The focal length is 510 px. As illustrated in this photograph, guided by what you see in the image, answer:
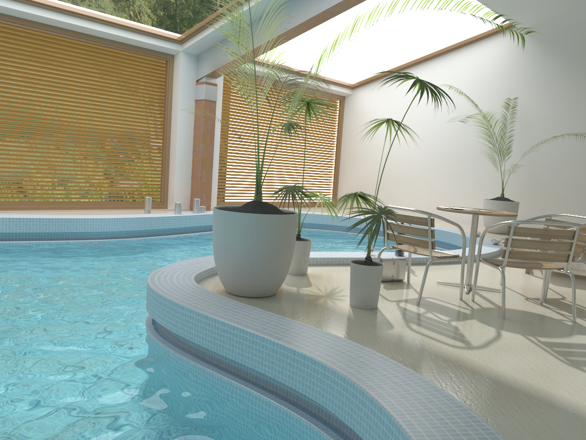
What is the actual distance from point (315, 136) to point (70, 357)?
430 inches

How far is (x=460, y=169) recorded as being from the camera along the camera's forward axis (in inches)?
452

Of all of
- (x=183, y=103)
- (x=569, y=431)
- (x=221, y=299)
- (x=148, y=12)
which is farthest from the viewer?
(x=148, y=12)

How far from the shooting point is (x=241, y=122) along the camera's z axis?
1157 centimetres

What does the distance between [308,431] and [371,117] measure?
11.5 meters

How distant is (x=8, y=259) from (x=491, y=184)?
926 centimetres

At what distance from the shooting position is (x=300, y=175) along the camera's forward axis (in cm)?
1318

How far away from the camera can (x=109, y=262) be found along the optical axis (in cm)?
596

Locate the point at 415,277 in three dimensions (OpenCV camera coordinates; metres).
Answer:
(1.21, 0.57, 5.01)

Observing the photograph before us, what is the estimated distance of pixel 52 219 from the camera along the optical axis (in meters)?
7.02

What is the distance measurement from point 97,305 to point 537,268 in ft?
11.6

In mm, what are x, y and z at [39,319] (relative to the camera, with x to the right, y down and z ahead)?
(-1877, 739, 3754)

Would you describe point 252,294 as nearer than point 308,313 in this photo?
No

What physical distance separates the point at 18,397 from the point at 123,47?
7.83m

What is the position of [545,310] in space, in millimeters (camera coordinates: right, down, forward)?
(2019, 720, 4054)

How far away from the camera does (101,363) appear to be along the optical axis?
3.05 metres

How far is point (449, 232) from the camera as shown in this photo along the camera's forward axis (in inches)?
350

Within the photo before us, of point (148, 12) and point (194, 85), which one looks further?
point (148, 12)

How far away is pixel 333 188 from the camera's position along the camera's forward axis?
1388cm

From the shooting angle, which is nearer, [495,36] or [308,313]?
[308,313]

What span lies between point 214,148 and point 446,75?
5583 mm

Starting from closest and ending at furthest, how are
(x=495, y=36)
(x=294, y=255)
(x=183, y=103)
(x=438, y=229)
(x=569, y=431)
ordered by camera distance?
(x=569, y=431)
(x=294, y=255)
(x=438, y=229)
(x=183, y=103)
(x=495, y=36)

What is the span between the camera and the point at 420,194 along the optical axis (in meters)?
12.2
